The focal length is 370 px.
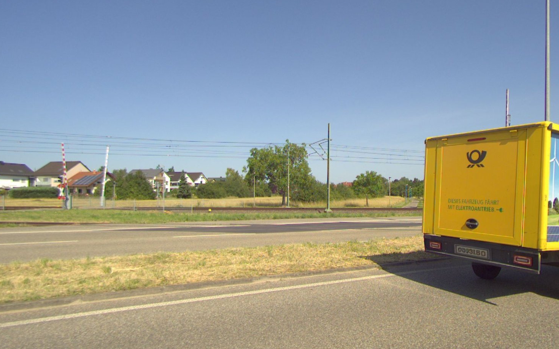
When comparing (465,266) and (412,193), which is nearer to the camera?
(465,266)

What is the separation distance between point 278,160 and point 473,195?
52.2 meters

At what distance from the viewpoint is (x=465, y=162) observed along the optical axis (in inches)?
159

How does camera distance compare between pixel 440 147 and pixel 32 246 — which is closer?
pixel 440 147

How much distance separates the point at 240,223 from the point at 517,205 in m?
14.0

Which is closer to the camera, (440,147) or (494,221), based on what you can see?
(494,221)

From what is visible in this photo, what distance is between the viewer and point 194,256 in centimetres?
813

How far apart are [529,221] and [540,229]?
0.34 meters

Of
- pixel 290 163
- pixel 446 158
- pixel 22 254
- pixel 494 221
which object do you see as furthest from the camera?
pixel 290 163

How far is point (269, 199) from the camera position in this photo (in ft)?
197

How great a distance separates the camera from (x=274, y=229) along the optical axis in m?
15.1

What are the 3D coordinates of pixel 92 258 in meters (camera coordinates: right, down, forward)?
(-3.84, 1.67, 7.76)

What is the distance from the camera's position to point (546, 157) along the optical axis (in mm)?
4474

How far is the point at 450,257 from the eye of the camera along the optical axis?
4144mm

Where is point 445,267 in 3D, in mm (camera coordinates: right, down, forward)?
(1856, 996, 4089)

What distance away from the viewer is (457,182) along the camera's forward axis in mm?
4093

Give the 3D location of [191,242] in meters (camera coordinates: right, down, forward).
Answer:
(-2.62, 1.94, 11.13)

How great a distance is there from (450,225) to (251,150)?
5298 cm

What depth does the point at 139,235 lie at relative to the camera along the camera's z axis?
12485 mm

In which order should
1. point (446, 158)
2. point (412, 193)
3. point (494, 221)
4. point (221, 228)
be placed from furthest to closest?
point (221, 228) > point (412, 193) > point (446, 158) > point (494, 221)

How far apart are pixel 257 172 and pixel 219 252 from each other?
151ft

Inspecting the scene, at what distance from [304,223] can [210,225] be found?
4296 mm

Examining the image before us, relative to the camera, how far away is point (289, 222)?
1824 centimetres
